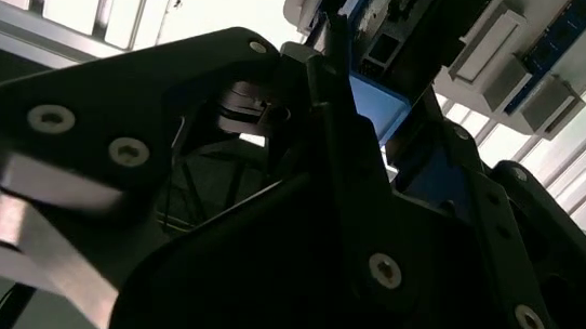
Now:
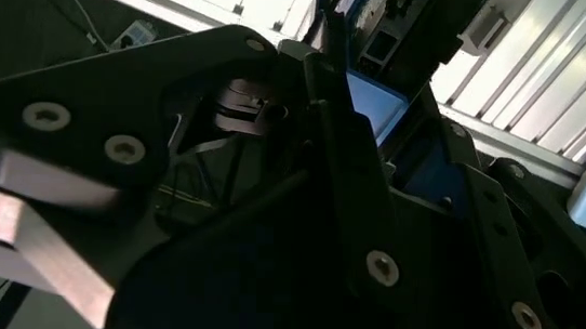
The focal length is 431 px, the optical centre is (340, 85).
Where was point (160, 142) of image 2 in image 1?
on the gripper
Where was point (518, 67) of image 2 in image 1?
[582, 147]
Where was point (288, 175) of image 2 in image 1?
on the gripper
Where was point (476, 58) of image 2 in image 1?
[528, 137]
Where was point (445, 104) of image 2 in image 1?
hidden
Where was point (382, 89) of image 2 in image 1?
moved
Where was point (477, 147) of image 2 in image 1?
hidden
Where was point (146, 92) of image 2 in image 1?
on the gripper
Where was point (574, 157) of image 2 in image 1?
out of view
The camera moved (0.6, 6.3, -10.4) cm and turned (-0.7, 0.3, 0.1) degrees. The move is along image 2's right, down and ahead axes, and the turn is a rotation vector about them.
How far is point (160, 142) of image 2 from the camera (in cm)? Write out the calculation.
Same point in image 1: it moves with the camera, so can't triangulate
Depth ≈ 6.9 cm
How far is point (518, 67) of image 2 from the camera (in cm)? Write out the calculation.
Same point in image 1: (582, 147)
Lens distortion: small
Without the rotation = (582, 147) rotated by (0.7, -0.3, -0.1) degrees = (579, 141)
Shift in y = 141 - 67 = 74 px
Pixels from centre = 141 - 85 = 56 px
Depth = (focal length · move down - pixels from centre · move ahead) / shift = (431 · 6.3 - 56 · (-10.4)) / 74 = (2715.3 - (-582.4)) / 74 = 3297.7 / 74 = 44.6 cm
